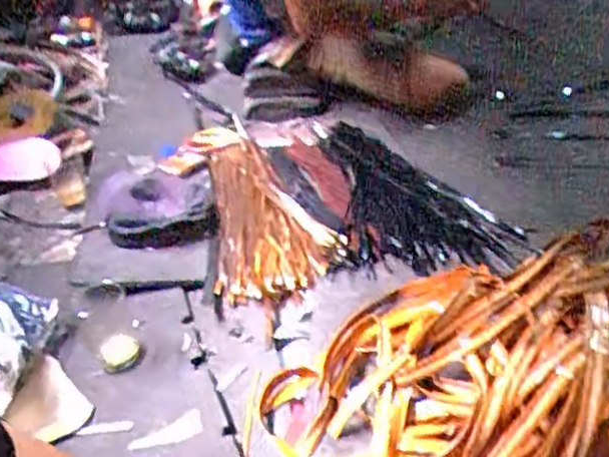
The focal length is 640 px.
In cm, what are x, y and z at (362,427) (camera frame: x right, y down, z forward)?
(6.1, 20.9, 67.0)

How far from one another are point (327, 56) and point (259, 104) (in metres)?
0.28

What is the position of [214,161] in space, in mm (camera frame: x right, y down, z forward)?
(-189, -141, 1371)

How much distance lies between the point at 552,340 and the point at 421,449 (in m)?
0.17

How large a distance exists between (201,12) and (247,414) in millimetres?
1644

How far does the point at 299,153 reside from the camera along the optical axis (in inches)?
53.61

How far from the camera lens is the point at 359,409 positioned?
679 mm

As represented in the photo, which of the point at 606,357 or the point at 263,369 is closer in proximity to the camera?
the point at 606,357

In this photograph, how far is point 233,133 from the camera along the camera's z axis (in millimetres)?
1458

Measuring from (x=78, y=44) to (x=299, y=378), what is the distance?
1537 mm

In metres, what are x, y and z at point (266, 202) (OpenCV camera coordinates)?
(-0.067, -0.046, 1.151)

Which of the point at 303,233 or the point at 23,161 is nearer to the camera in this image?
the point at 303,233

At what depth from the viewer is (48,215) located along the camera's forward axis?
4.014ft

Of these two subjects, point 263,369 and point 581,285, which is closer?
point 581,285

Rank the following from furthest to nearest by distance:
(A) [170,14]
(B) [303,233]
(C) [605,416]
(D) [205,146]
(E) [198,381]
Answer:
(A) [170,14], (D) [205,146], (B) [303,233], (E) [198,381], (C) [605,416]

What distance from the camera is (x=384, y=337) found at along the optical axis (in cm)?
72.8

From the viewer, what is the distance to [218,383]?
30.95 inches

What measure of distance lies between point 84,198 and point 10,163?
8.06 inches

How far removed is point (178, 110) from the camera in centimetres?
170.4

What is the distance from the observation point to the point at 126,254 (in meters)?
1.07

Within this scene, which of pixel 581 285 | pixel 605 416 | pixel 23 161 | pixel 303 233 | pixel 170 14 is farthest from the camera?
pixel 170 14

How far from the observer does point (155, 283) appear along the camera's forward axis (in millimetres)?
989

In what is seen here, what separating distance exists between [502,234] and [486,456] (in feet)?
1.25
